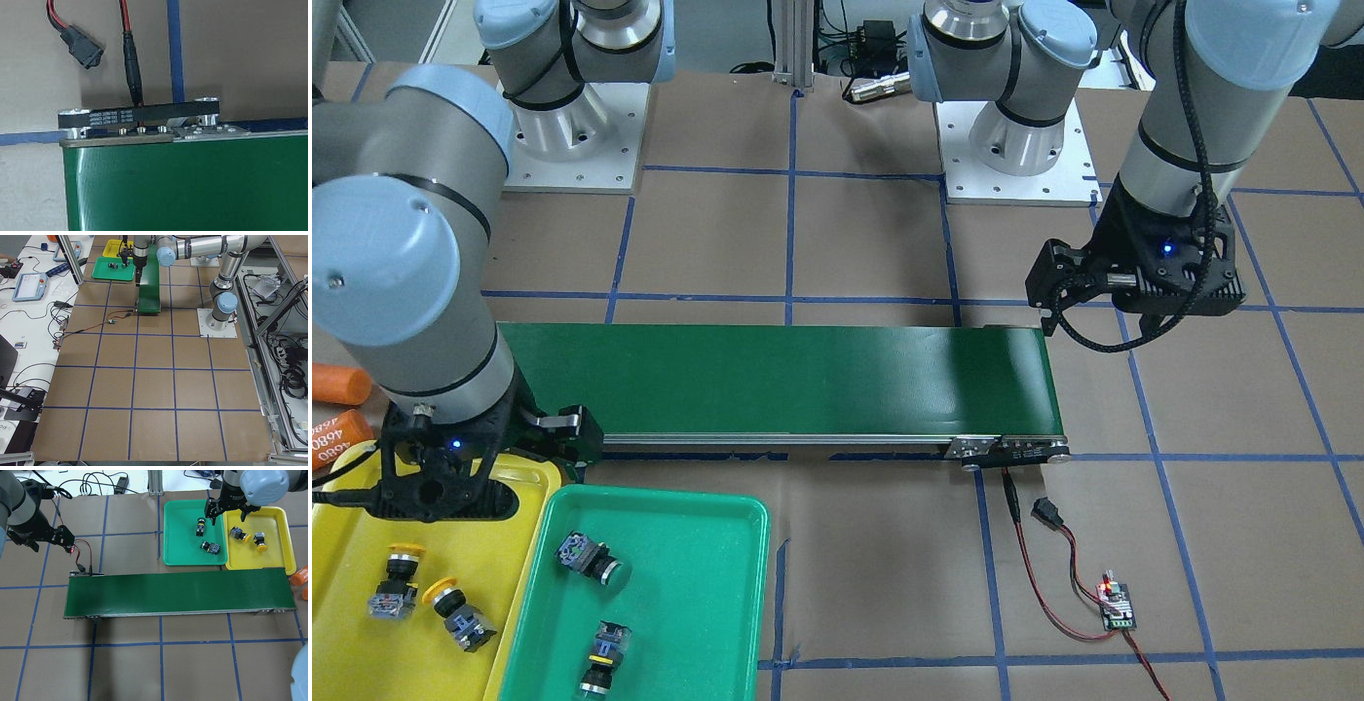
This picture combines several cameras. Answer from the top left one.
Please report the distance between the lens and the point at (305, 71). Measure in centimeters.
=> 43.1 centimeters.
Find the distance between the point at (240, 131) and the point at (305, 71). Measure in centimeters.
=> 9.9 centimeters.
I'm wondering how far the point at (69, 185) is from the point at (261, 187). Measure in centimeters.
=> 13.5 centimeters.
Estimate the camera's range to the point at (287, 228). Measure in centimeters.
=> 36.8 centimeters.
What is the depth value of the point at (69, 185), in centimeters?
=> 35.4 centimeters.
Is distance camera to the point at (271, 184) smaller than 60 centimeters? (Y/N)
=> Y.
Quick one: depth of the point at (248, 227), in centimeters?
=> 36.6 centimeters.
What depth would a depth sensor at the camera report for the point at (240, 131), in centimeters?
=> 37.2 centimeters.
